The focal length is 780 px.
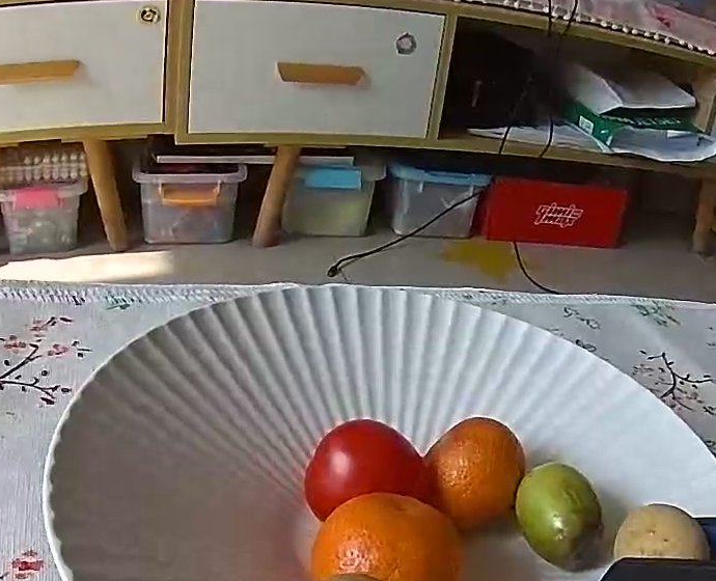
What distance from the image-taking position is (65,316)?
0.319 m

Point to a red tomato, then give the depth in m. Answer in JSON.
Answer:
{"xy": [363, 466], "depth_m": 0.213}

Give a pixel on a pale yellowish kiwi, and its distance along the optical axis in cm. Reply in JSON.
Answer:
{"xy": [661, 533], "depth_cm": 16.1}

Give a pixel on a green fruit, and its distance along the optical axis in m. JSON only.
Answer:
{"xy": [557, 514], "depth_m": 0.207}

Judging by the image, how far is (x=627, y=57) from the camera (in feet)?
4.322

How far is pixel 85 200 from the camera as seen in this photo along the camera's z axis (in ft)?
3.669

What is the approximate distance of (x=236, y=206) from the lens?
1161 millimetres

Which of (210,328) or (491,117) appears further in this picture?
(491,117)

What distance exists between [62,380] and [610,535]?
20.8cm

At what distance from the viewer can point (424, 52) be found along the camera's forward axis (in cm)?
107.6

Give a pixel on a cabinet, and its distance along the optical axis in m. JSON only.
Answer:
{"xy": [175, 64], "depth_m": 0.988}

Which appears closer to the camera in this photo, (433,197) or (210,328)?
(210,328)

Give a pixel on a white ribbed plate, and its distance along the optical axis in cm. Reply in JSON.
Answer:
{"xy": [187, 458], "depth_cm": 22.3}

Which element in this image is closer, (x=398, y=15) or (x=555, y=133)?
(x=398, y=15)

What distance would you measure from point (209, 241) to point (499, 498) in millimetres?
991

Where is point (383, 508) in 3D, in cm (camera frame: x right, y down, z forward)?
(0.6, 5.5, 18.9)

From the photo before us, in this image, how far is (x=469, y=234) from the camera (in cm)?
130.3

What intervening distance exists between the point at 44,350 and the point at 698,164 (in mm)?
1249

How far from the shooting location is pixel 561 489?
21.1 centimetres

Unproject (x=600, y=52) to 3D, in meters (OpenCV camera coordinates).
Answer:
(0.423, -0.439, 1.294)

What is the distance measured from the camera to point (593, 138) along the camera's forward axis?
123.0 cm

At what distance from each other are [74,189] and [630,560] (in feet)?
3.426
